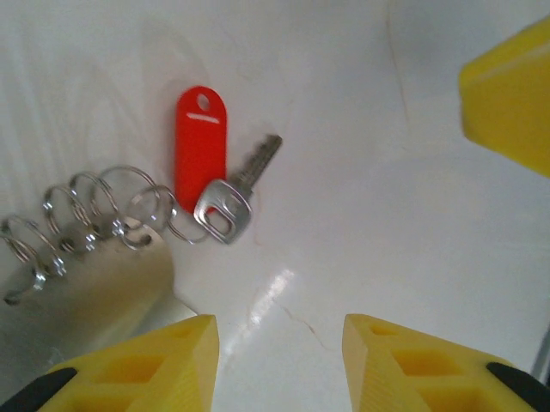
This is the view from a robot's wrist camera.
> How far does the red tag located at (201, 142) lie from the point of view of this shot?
Approximately 12.6 centimetres.
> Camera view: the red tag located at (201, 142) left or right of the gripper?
Left.
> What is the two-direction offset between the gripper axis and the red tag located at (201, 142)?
Left 3.0 centimetres, then up 3.8 centimetres.
